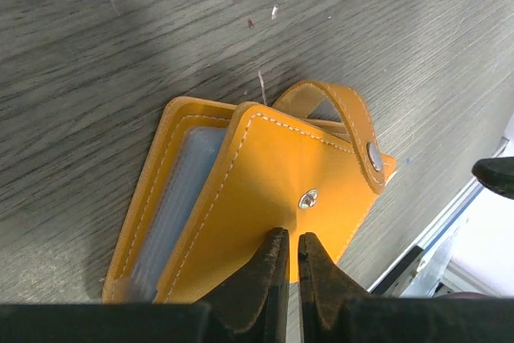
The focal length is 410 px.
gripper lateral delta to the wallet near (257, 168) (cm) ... 0.9 to the left
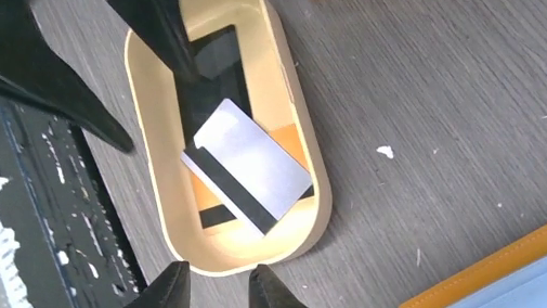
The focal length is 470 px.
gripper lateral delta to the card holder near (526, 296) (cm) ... 15.7 to the right
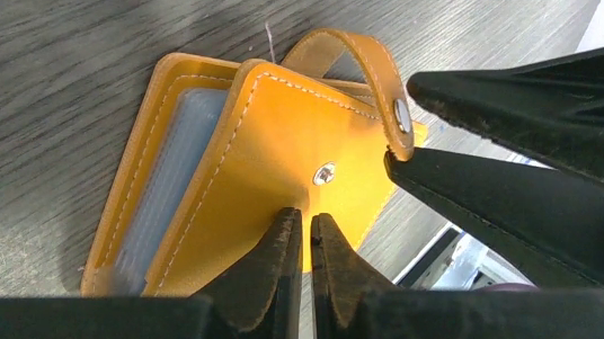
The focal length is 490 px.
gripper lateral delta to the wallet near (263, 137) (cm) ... 0.9 to the left
